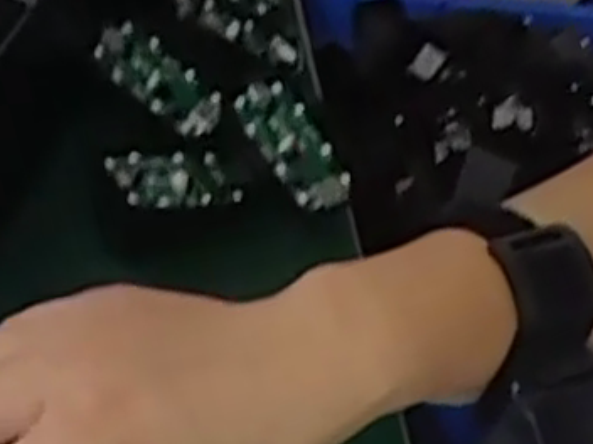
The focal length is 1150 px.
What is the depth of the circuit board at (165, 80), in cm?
52.3
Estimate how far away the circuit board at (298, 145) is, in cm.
50.6
